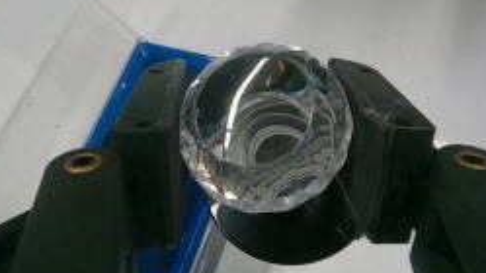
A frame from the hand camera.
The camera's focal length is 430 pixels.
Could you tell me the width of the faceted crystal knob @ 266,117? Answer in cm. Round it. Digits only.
4

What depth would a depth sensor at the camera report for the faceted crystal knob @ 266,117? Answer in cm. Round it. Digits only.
9

